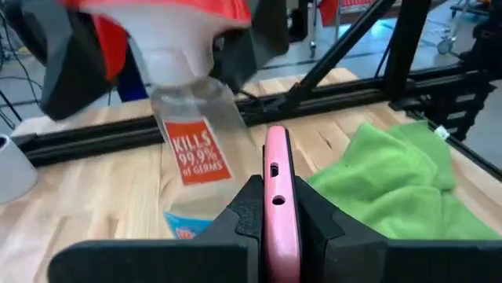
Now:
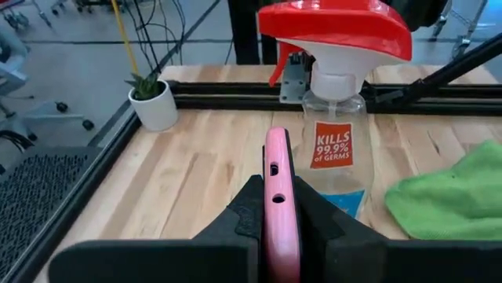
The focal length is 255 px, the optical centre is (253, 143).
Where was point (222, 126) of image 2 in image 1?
[99, 175]
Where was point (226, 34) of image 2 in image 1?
hidden
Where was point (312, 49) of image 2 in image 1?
moved
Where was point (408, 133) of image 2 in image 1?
[300, 135]
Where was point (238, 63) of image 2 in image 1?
[123, 104]
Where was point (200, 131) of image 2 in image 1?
[70, 188]
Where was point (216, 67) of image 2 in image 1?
[90, 110]
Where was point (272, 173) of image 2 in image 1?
on the gripper
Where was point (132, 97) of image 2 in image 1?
out of view
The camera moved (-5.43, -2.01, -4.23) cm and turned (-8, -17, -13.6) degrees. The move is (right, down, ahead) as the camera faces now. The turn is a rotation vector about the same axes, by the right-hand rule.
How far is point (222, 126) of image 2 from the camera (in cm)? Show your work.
Same point in image 1: (99, 175)
Lens distortion: small
Corrected for the turn = (99, 175) rotated by (8, 17, 13.6) degrees = (189, 113)
Shift in x = 189 - 222 = -33 px
Pixels from centre = 189 - 253 = -64 px
Depth = (focal length × move right - pixels from centre × move ahead) / shift = (255 × (-5.43) - (-64) × (-4.23)) / (-33) = (-1384.65 - 270.72) / (-33) = -1655.37 / (-33) = 50.2 cm
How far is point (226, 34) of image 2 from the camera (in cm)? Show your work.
Same point in image 1: hidden, so can't triangulate
Depth ≈ 266.8 cm
